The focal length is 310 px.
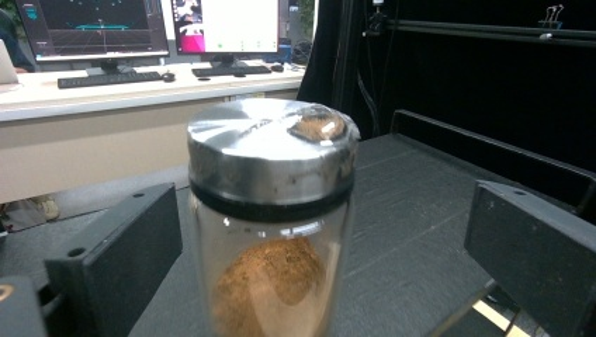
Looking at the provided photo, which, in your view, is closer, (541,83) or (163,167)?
(541,83)

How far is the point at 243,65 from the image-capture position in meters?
1.897

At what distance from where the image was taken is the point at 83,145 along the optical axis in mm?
1346

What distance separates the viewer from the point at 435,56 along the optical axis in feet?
3.845

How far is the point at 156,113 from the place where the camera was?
1456 millimetres

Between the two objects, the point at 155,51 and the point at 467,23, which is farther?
the point at 155,51

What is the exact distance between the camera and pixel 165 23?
1.690m

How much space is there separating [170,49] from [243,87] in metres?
0.547

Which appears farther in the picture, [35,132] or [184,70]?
[184,70]

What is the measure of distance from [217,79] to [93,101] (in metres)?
0.588

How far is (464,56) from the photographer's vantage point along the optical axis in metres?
1.082

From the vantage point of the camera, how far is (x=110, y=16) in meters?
1.550

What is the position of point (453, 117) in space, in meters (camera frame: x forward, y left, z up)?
(1.167, -0.597, 0.198)

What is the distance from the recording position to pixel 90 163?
1.392 meters

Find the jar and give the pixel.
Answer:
[271,211]

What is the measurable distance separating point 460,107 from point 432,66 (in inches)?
7.72

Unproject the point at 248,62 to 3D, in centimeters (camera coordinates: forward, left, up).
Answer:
(195.5, 31.9, 68.3)

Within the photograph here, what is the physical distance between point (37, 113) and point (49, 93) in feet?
0.474
